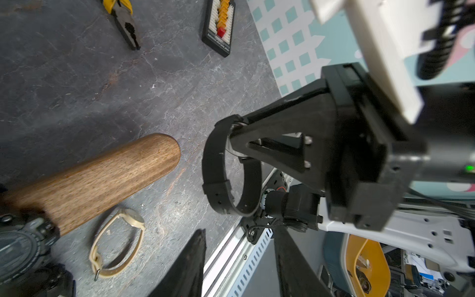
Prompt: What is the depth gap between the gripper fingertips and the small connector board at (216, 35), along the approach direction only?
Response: 36.8cm

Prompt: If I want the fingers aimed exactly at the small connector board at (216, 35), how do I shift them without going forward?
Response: Left by 5.0cm, up by 12.3cm

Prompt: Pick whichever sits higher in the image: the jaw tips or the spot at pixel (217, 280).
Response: The jaw tips

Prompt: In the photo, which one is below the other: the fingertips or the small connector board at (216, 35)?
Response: The fingertips

